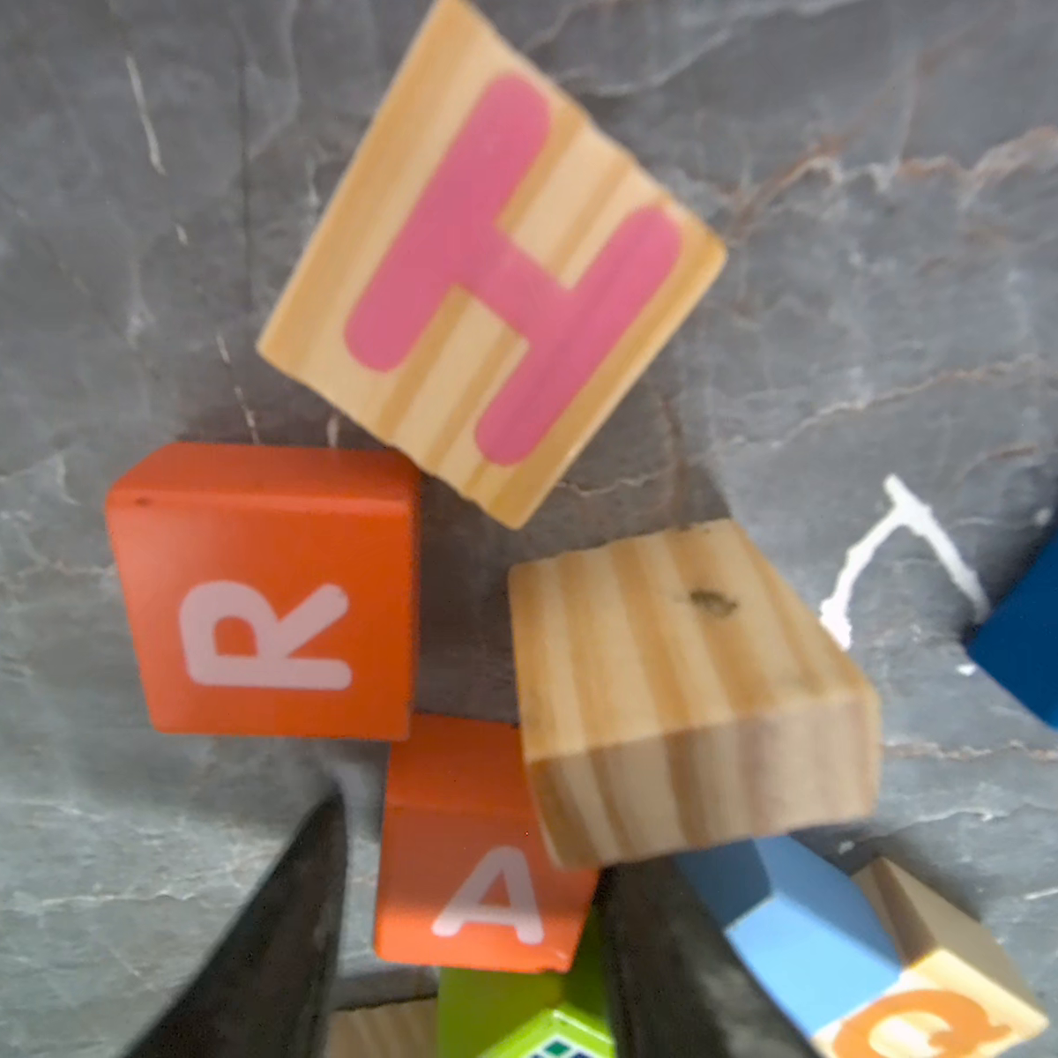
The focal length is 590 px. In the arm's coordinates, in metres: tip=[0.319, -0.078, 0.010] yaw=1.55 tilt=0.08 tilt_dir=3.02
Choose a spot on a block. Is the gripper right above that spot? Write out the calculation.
Block: pixel (488, 908)
Spot straight below the gripper: (471, 839)
Offset right in the image ≈ 0.002 m
Offset up in the image ≈ 0.004 m
Image right, in the arm's axes = (cos(yaw), sin(yaw)) = (cos(1.55), sin(1.55)) = (0.021, 1.000)
Image up, in the arm's axes = (-sin(yaw), cos(yaw)) = (-1.000, 0.021)
Move = offset right × image right + offset up × image up = 0.002 × (0.021, 1.000) + 0.004 × (-1.000, 0.021) = (-0.004, 0.002) m
Goal = tip + move = (0.319, -0.078) + (-0.004, 0.002) = (0.315, -0.076) m
Length of the move = √((-0.004)² + 0.002²) = 0.004 m
Lined up (within 0.02 m)? 0.004 < 0.02, so yes
